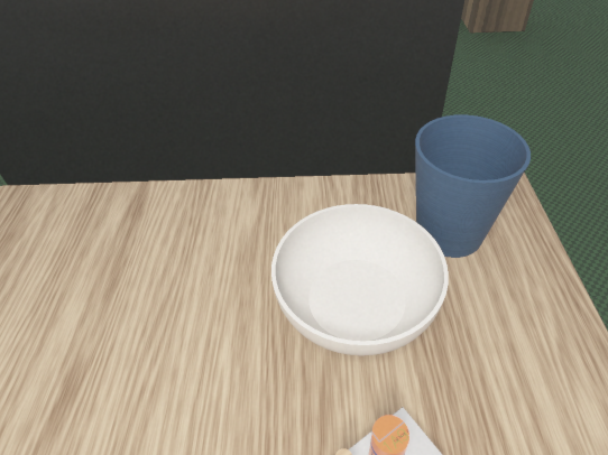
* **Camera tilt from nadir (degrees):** 43 degrees
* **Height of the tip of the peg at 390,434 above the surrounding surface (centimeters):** 5.2cm
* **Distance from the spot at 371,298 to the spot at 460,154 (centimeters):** 15.6cm
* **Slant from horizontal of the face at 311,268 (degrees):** 40 degrees
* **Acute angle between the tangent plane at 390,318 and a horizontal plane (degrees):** 0 degrees
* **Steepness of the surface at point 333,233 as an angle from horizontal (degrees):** 60 degrees
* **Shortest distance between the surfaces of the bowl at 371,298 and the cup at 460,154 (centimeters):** 1.4cm
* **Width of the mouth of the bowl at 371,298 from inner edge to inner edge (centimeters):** 13.0cm
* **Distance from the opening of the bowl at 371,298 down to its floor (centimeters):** 4.4cm
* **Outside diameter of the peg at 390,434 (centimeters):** 2.0cm
